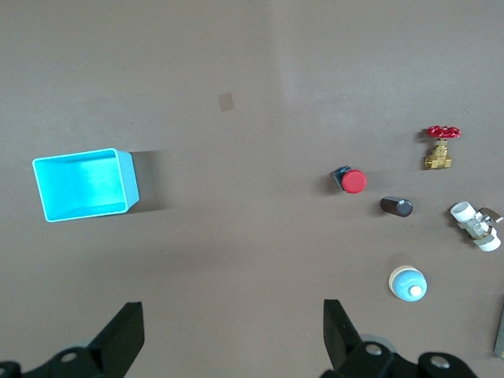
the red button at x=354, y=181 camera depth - 0.485 m
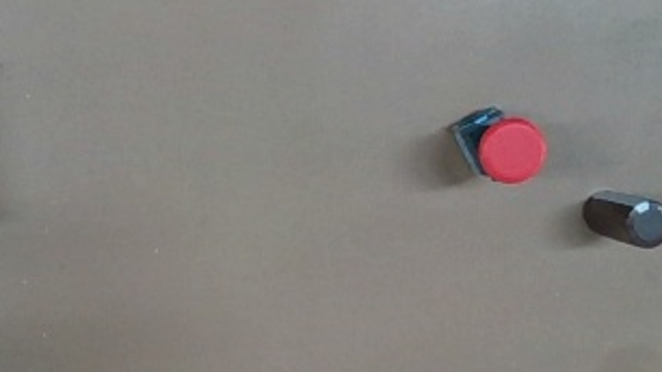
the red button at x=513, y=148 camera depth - 0.486 m
